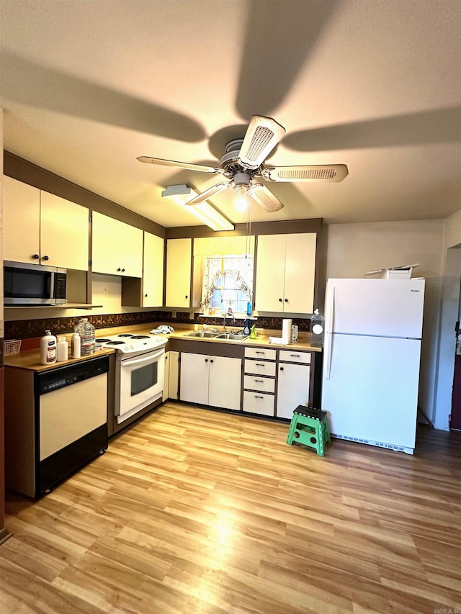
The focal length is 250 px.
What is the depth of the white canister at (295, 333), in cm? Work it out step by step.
Edge pixels: (295, 324), (294, 343)
True size ≈ 22.8 cm
Size in pixels = √((295 - 294)² + (343 - 324)²) = 19 px
Depth = focal length · true size / size in pixels = 250 · 22.8 / 19 = 300.0 cm
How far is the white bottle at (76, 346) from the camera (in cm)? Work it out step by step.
Edge pixels: (76, 332), (75, 359)
True size ≈ 20.8 cm
Size in pixels = √((76 - 75)² + (359 - 332)²) = 27 px
Depth = focal length · true size / size in pixels = 250 · 20.8 / 27 = 192.6 cm
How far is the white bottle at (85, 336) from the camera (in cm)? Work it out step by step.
Edge pixels: (81, 319), (91, 354)
True size ≈ 31.2 cm
Size in pixels = √((91 - 81)² + (354 - 319)²) = 36 px
Depth = focal length · true size / size in pixels = 250 · 31.2 / 36 = 216.7 cm
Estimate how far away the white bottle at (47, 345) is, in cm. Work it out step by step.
Edge pixels: (48, 330), (48, 364)
True size ≈ 24.3 cm
Size in pixels = 364 - 330 = 34 px
Depth = focal length · true size / size in pixels = 250 · 24.3 / 34 = 178.7 cm
